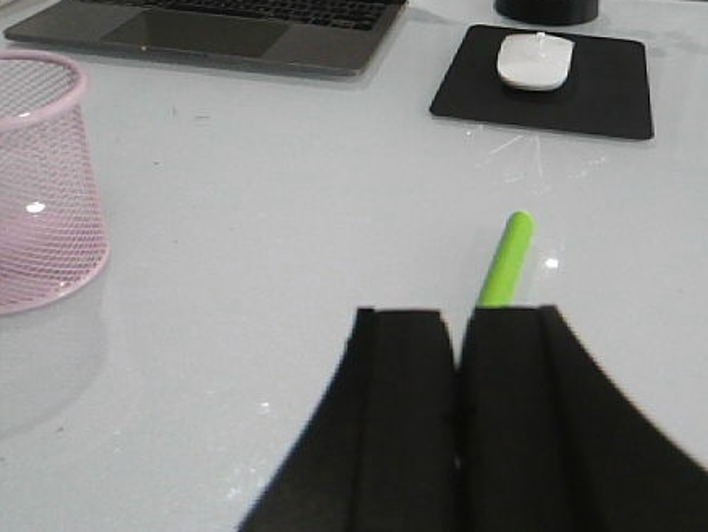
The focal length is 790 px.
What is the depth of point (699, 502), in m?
0.07
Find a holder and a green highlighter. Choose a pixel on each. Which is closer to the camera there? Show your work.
Holder: pixel (7, 183), depth ~ 34.6 cm
Green highlighter: pixel (506, 256), depth ~ 41.3 cm
Compare the depths: 34.6 < 41.3
Answer: holder
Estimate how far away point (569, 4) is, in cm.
77.0
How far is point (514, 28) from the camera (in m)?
0.76
